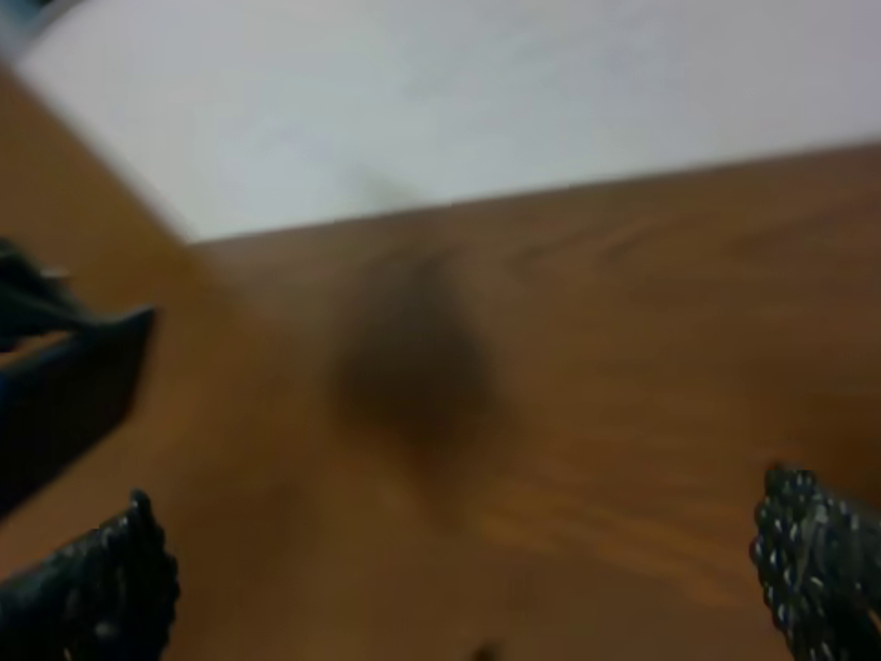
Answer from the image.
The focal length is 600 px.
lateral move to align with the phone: 17 cm left
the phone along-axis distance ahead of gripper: 15 cm
